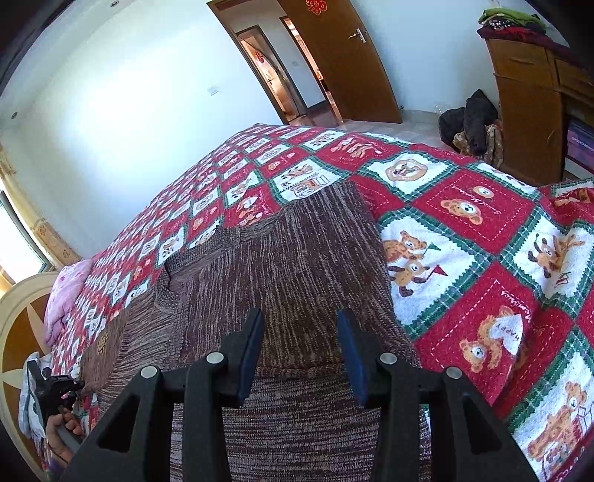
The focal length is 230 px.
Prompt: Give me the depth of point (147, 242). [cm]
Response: 53.8

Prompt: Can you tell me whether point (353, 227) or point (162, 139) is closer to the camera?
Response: point (353, 227)

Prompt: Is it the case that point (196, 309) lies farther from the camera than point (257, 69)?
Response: no

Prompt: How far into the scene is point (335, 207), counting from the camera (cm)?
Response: 21.6

